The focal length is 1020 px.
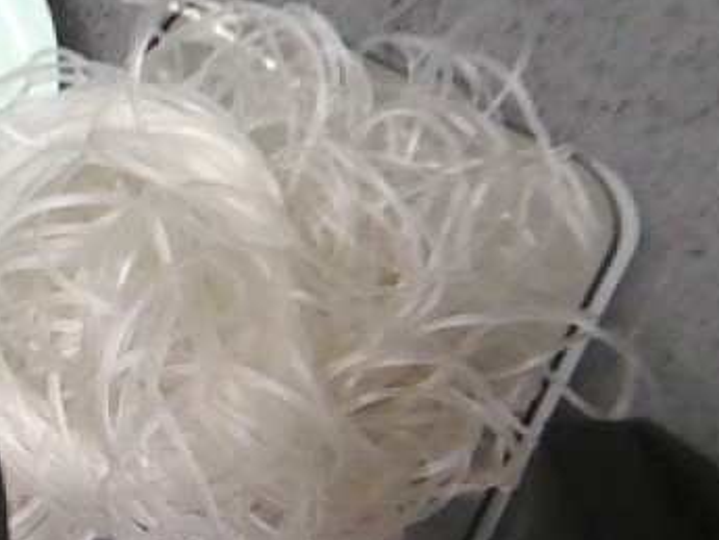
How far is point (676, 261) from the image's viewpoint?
319mm

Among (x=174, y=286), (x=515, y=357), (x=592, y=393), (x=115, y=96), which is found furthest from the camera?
(x=592, y=393)

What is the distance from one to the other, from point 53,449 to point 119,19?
17.0cm

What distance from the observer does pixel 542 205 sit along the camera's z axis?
0.923 ft

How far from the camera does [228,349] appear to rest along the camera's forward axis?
200 millimetres

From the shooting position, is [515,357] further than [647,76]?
No

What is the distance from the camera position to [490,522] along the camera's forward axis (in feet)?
0.897

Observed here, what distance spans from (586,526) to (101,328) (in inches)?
4.91

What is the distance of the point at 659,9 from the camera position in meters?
0.343

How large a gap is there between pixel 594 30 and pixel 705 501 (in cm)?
26.4

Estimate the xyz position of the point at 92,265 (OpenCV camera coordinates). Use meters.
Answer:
(-0.054, -0.001, 0.202)

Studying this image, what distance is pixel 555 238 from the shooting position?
0.279m

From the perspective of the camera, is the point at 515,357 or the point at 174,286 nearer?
the point at 174,286

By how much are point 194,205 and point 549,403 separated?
0.120 m

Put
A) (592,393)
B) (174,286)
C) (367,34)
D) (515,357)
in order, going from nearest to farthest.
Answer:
(174,286), (515,357), (592,393), (367,34)

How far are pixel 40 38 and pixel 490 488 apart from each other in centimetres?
18.6

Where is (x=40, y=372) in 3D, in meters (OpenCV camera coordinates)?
(-0.064, 0.021, 0.202)

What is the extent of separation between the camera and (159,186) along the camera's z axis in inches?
8.08

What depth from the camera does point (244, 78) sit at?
0.901 ft

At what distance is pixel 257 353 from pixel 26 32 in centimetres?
16.5

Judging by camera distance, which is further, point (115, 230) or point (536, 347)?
point (536, 347)

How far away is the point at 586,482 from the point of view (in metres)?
0.103

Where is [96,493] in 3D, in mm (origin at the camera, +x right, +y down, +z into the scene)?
(-53, 45, 205)
